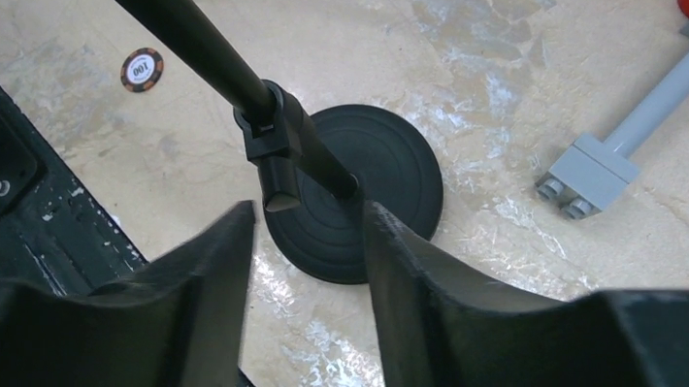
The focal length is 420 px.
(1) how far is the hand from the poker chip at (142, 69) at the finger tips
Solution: 26.4 centimetres
